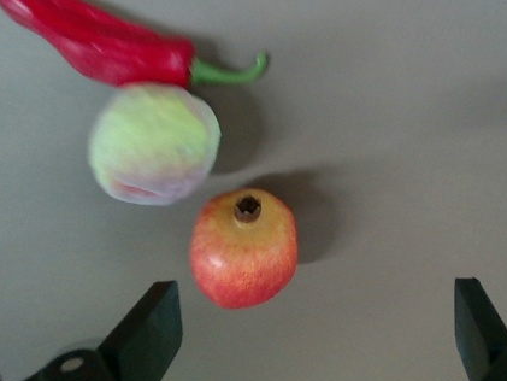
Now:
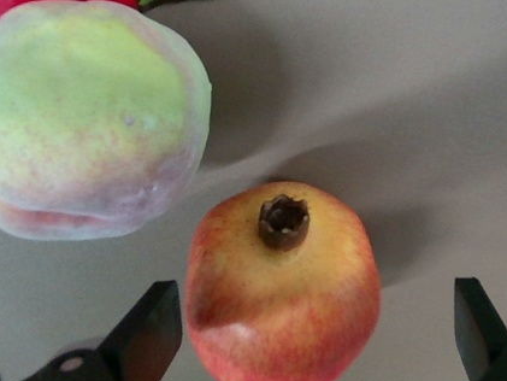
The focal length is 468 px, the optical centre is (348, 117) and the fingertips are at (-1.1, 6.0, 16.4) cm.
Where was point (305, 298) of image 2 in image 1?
[252, 248]
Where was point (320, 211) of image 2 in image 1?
[268, 206]
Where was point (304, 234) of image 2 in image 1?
[256, 216]
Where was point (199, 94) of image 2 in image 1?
[214, 139]
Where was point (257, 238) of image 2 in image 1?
[232, 215]
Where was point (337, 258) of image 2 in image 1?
[273, 232]
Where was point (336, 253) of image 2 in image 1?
[272, 229]
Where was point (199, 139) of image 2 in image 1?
[210, 161]
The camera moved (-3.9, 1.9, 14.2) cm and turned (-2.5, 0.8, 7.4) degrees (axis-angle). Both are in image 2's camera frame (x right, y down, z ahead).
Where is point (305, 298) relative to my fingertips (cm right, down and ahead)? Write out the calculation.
Same point in image 1: (252, 248)
Lens distortion: small
Without the rotation = (252, 248) rotated by (2.5, -0.8, -7.4) degrees = (263, 238)
Disparity in y = 238 - 298 = -60 px
Pixels from centre = 238 - 117 = 121 px
Depth = (focal length * move down - pixels from centre * move ahead) / disparity = (468 * 1.9 - 121 * 14.2) / (-60) = (889.2 - 1718.2) / (-60) = -829 / (-60) = 13.8 cm
Right of the camera = (x - centre x) * depth / focal length = (305 - 348) * 13.8 / 468 = -1.3 cm
Down from the camera = (y - centre y) * depth / focal length = (298 - 117) * 13.8 / 468 = 5.3 cm
From the fingertips = (right, down, depth) - fingertips = (-1.3, 5.3, 13.8) - (-1.1, 6.0, 16.4) = (-0.2, -0.7, -2.6) cm
Is that point where the fingertips would close? yes
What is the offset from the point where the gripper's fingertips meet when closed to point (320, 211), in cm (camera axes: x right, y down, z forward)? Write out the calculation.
Same point in image 1: (268, 206)
Lens distortion: small
Without the rotation = (268, 206) rotated by (2.5, -0.8, -7.4) degrees = (273, 195)
Disparity in x = 273 - 320 = -47 px
Pixels from centre = 273 - 348 = -75 px
Depth = (focal length * move right - pixels from centre * move ahead) / disparity = (468 * (-3.9) - (-75) * 14.2) / (-47) = (-1825.2 - (-1065)) / (-47) = -760.2 / (-47) = 16.2 cm
Right of the camera = (x - centre x) * depth / focal length = (320 - 348) * 16.2 / 468 = -1.0 cm
Down from the camera = (y - centre y) * depth / focal length = (211 - 117) * 16.2 / 468 = 3.3 cm
From the fingertips = (right, down, depth) - fingertips = (-1.0, 3.3, 16.2) - (-1.1, 6.0, 16.4) = (0.1, -2.7, -0.2) cm
Is that point where the fingertips would close? no
